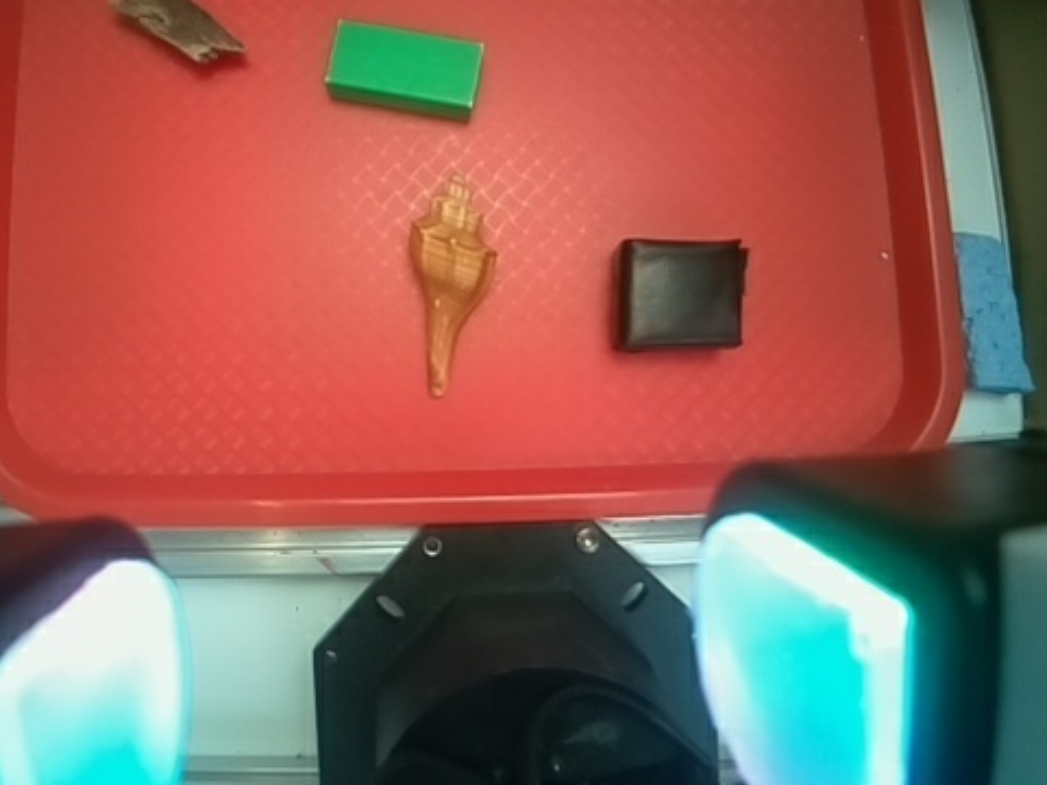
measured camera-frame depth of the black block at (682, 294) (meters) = 0.27
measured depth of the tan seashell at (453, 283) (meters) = 0.28
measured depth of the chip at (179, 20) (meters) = 0.29
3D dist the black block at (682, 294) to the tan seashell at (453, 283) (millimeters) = 87
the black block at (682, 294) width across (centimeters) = 5
